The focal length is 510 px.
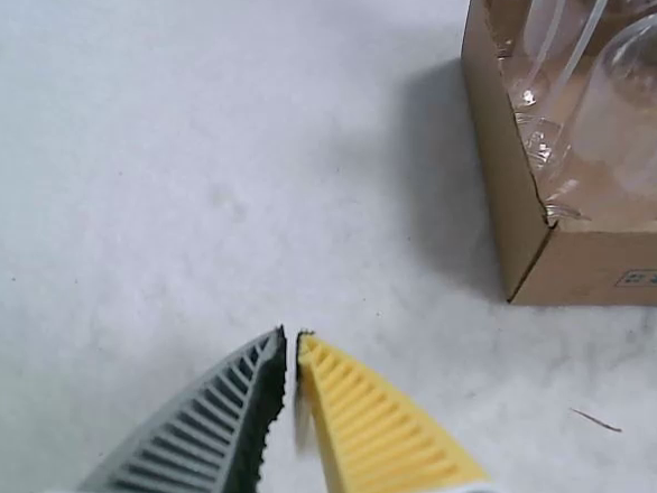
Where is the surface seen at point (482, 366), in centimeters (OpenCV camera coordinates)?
(5.5, 4.3, 18.3)

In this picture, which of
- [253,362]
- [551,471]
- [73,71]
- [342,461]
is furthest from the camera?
[73,71]

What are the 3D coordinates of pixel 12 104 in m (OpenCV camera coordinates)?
(-0.172, -0.077, 0.274)

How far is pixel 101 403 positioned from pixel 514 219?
16.3 centimetres

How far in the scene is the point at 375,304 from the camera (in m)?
0.198

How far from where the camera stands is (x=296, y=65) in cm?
28.1

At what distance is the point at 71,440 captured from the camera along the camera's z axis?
0.568 ft

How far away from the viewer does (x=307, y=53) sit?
0.941ft

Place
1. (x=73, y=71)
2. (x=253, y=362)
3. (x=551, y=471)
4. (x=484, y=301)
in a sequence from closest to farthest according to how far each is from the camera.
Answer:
(x=253, y=362), (x=551, y=471), (x=484, y=301), (x=73, y=71)

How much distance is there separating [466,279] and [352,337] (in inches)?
2.07

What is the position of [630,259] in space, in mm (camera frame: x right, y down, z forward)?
(96, 4, 162)

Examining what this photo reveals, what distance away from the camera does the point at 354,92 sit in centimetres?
26.8

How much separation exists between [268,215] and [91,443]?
0.110m

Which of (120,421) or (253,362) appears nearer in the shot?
(253,362)

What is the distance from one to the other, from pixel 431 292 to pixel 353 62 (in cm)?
14.8

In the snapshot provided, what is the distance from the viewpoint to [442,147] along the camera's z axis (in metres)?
0.244

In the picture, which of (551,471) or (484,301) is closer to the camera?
(551,471)

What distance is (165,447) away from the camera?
8.8 centimetres

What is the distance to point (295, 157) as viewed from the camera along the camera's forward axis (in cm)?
24.3

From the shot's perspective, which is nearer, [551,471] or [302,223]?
[551,471]

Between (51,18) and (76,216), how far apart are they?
170 millimetres

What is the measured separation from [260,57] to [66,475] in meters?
0.224

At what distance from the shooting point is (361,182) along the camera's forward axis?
0.233 metres
